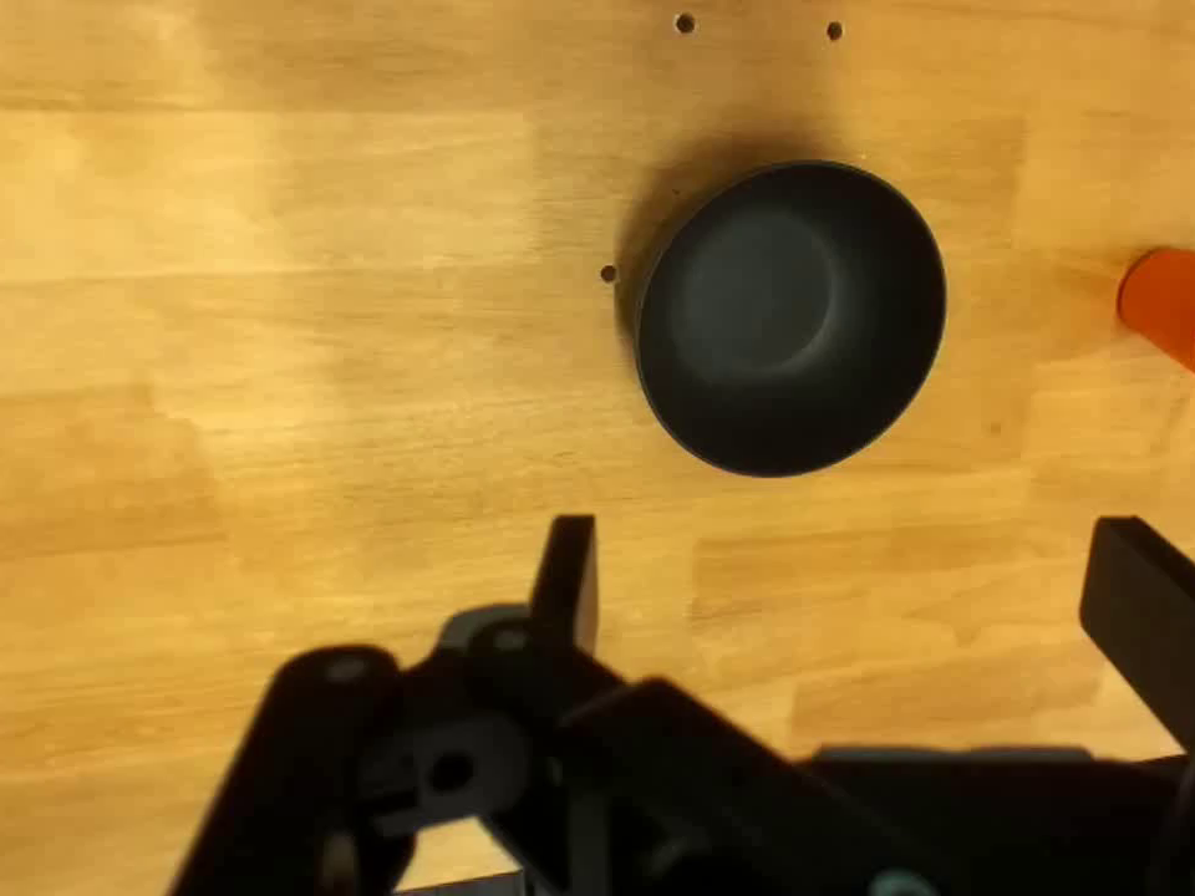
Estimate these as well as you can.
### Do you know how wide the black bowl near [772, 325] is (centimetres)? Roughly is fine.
17 centimetres

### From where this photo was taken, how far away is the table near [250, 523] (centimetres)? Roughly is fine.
53 centimetres

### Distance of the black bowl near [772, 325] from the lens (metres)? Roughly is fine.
0.54 metres

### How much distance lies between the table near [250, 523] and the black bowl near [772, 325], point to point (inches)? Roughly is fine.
13 inches

